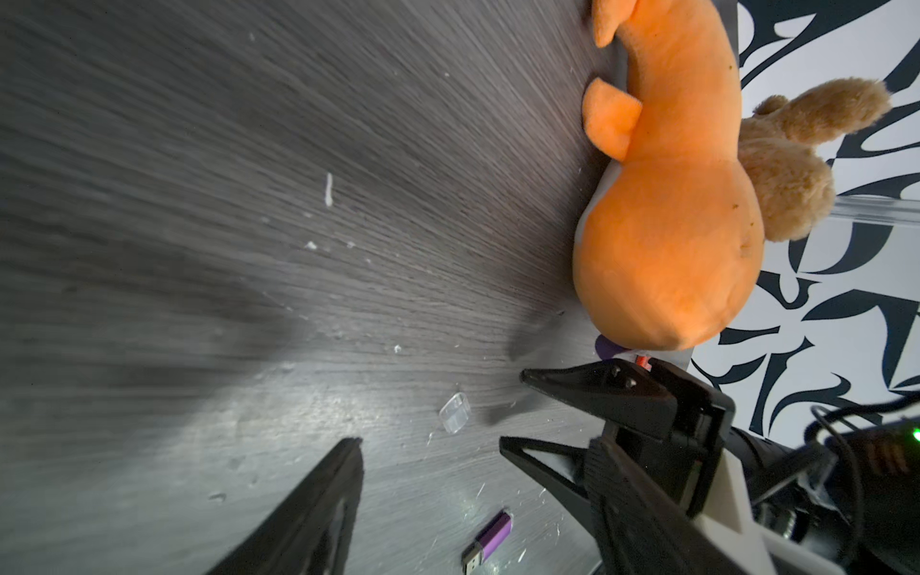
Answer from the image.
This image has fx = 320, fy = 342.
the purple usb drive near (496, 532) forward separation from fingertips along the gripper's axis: 6.7 cm.
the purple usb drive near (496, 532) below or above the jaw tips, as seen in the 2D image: Below.
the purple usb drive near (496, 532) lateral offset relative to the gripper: 2.0 cm to the right.
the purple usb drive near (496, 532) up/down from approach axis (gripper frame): 17.2 cm down.
